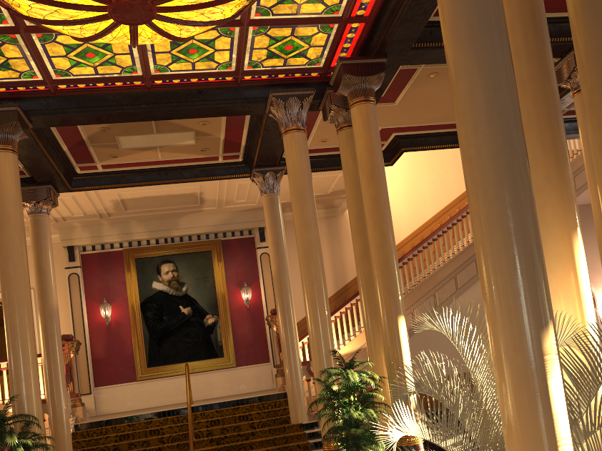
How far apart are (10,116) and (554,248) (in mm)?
7206

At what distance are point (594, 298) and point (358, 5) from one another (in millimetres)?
14404

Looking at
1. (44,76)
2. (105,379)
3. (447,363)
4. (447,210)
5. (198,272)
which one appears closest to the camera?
(44,76)

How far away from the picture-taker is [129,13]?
642 cm

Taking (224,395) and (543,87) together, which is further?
(224,395)

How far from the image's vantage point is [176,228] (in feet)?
54.0

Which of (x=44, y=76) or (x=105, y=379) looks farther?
(x=105, y=379)

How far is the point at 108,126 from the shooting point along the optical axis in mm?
10353

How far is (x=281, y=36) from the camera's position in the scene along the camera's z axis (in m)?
8.40

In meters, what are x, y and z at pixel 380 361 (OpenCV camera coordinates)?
(1.15, 1.92, 8.61)

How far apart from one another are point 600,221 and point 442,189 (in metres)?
9.75

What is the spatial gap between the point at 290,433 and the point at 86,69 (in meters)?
6.90

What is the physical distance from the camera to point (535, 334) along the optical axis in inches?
122

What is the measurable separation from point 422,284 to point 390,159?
2.82 metres

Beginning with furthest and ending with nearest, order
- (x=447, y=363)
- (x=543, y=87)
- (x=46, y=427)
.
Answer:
(x=447, y=363)
(x=46, y=427)
(x=543, y=87)

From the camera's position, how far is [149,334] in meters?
16.0

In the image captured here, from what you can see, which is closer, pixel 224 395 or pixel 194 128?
pixel 194 128

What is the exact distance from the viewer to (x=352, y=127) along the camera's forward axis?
8703 mm

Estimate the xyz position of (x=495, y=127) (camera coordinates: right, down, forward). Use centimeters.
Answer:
(102, -51, 335)

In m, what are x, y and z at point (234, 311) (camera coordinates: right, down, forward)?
(-1.73, 2.29, 16.53)

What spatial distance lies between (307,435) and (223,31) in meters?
6.86

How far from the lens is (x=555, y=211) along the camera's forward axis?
423 cm

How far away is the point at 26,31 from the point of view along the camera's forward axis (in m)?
7.52
